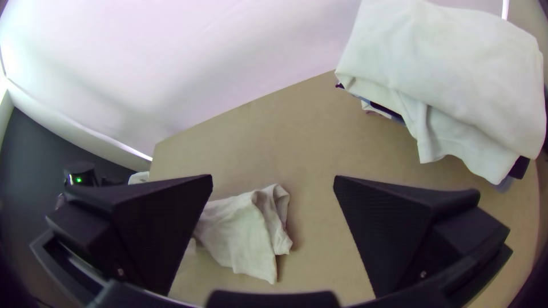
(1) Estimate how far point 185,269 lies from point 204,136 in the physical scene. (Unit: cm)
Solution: about 41.9 centimeters
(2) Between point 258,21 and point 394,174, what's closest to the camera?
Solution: point 394,174
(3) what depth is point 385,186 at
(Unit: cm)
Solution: about 6.5 centimeters
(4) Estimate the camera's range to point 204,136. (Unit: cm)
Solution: about 58.6 centimeters
